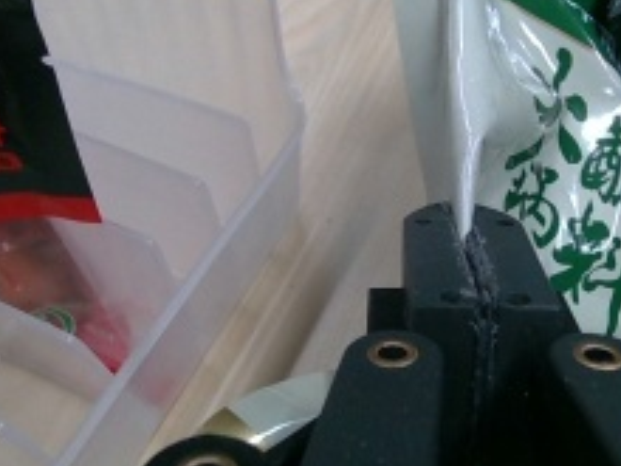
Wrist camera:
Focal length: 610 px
how far away is point (286, 193) from the camera in this shot
Give it in cm.
=> 22.2
How far away does point (331, 258) sit from the point where this was shot, in cm?
=> 23.7
Does point (447, 193) or point (326, 165) sit farther from the camera?
=> point (326, 165)
From where the camera sits, does point (484, 405) lie nearer than point (210, 269)?
=> Yes.
i need the depth for point (379, 221)
Give it in cm.
=> 24.5
Not the pixel distance, the real one: how far is point (286, 193) from point (331, 258), in cm?
=> 3.3
